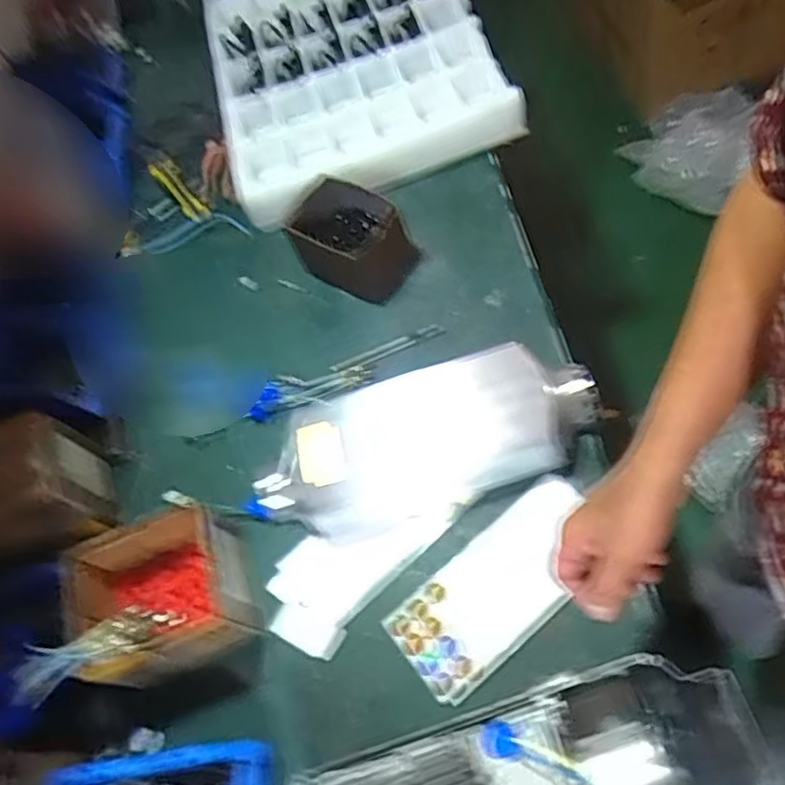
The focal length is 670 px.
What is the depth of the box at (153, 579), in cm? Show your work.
Opposite edges: (65, 629), (245, 564)
True size: about 20.1 cm
Apparent size = sqrt((245 - 65)^2 + (629 - 564)^2) = 191 px
Distance from the camera = focal length * true size / apparent size = 670 * 20.1 / 191 = 70.5 cm
